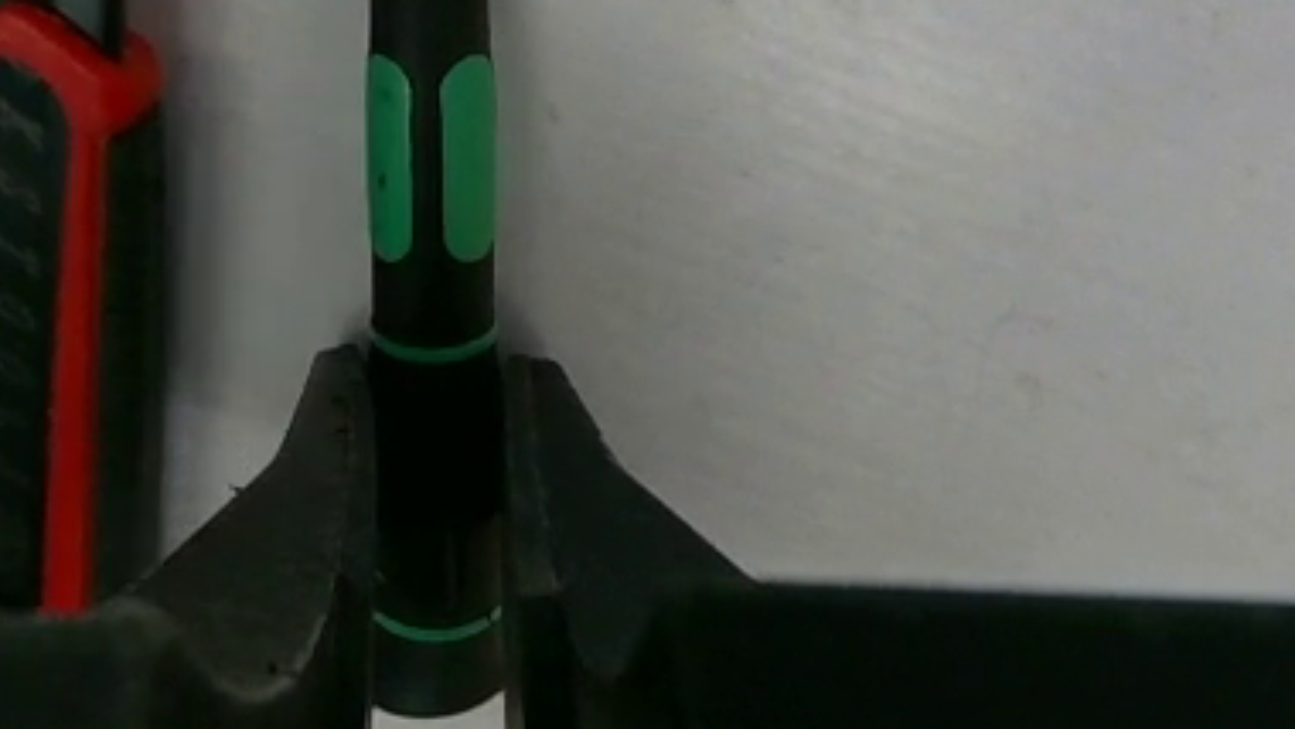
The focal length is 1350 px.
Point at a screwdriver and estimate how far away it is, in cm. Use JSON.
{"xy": [427, 76], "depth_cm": 12.5}
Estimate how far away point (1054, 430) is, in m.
0.149
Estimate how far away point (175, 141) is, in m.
0.140
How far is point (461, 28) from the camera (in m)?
0.125
